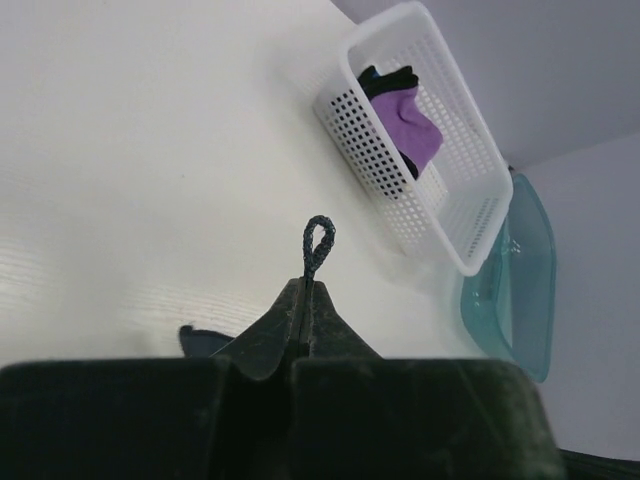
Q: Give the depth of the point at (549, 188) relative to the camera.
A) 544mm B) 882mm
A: B
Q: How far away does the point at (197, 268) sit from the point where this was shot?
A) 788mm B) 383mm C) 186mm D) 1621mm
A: B
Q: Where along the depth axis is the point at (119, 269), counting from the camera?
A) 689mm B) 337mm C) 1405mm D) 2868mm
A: B
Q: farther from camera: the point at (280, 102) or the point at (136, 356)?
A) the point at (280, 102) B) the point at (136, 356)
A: A
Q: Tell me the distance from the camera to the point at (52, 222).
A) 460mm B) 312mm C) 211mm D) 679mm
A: B
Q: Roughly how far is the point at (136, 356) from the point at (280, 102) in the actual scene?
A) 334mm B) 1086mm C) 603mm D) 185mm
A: A
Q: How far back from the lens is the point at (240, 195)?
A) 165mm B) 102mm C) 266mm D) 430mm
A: D
